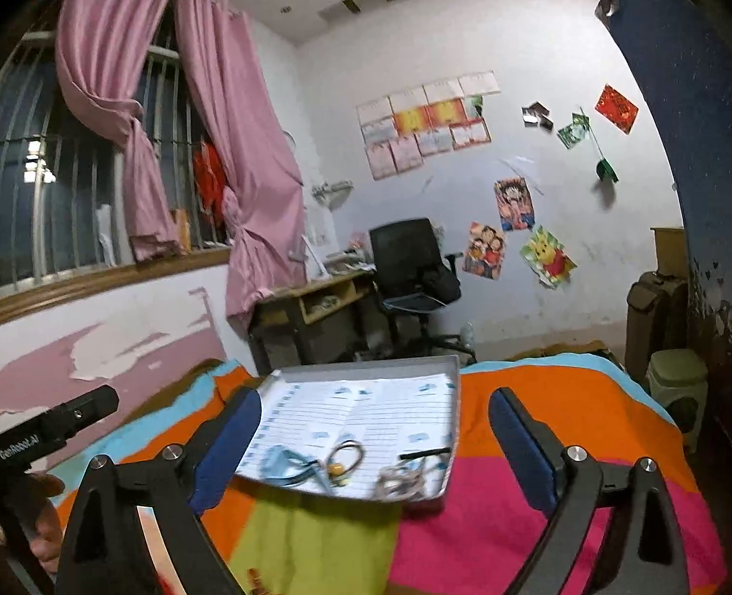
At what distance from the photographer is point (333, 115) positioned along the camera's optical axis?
219.1 centimetres

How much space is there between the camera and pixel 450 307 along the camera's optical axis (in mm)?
2125

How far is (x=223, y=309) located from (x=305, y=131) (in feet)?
5.751

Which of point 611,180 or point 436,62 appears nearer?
point 611,180

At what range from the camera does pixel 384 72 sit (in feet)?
6.356

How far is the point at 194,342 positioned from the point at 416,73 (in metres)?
2.396

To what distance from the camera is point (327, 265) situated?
195.1cm

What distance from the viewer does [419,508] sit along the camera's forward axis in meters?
0.243

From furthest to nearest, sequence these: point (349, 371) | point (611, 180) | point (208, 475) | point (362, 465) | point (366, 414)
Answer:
point (611, 180), point (349, 371), point (366, 414), point (362, 465), point (208, 475)

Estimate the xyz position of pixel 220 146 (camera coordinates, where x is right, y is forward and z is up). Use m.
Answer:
(-0.800, 1.325, 0.830)

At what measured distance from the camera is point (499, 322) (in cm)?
199.0

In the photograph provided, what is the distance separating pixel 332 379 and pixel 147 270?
967 mm

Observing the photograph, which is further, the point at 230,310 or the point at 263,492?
the point at 230,310

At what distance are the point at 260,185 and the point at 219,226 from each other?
350 mm

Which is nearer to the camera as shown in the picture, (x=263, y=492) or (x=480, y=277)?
(x=263, y=492)

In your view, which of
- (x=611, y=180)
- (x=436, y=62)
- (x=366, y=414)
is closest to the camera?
(x=366, y=414)

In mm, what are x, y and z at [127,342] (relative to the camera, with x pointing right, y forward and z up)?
(-890, 823, -158)

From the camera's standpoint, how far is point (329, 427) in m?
0.396

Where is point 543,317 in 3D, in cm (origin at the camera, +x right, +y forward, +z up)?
(127.1, 184.4, -13.3)

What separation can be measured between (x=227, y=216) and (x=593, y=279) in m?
2.367

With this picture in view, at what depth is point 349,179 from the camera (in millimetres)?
2260

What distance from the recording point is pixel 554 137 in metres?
1.556

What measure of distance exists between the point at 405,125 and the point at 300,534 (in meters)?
2.383
